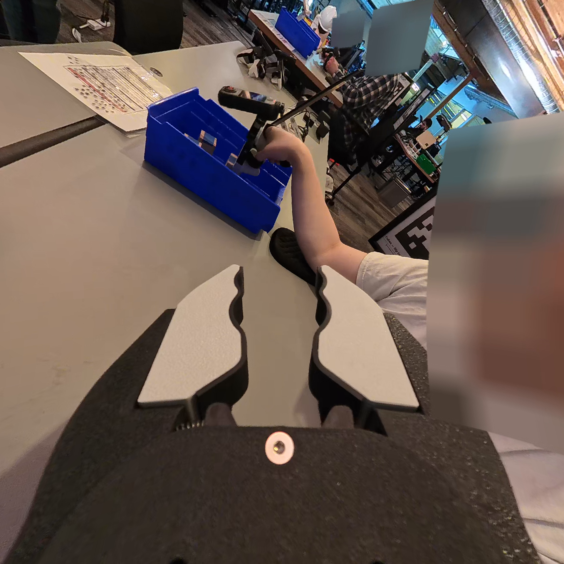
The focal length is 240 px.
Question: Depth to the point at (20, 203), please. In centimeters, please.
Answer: 30.5 centimeters

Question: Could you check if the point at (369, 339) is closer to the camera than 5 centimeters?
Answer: No

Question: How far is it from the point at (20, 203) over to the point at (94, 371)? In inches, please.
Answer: 9.5 inches

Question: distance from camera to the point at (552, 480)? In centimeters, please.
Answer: 26.2 centimeters

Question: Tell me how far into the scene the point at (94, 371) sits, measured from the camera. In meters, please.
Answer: 0.265 meters

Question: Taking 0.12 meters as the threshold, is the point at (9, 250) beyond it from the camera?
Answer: Yes

